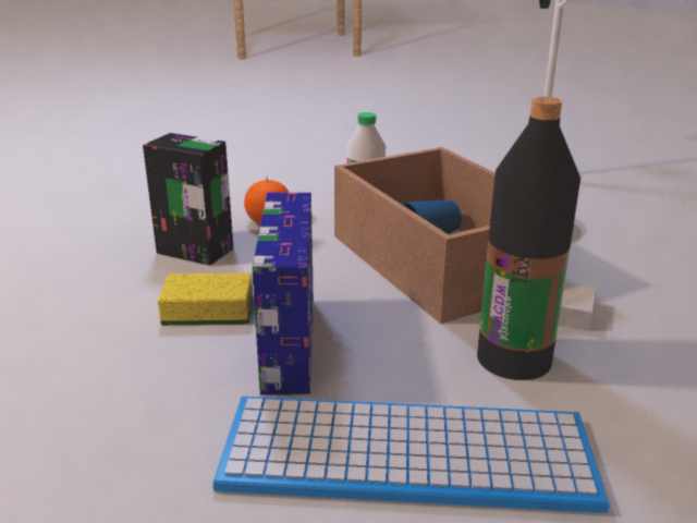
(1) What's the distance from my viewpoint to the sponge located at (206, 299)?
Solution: 929 millimetres
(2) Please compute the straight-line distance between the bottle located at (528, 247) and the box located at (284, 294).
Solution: 258 millimetres
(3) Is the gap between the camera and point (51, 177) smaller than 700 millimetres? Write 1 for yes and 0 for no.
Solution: 0
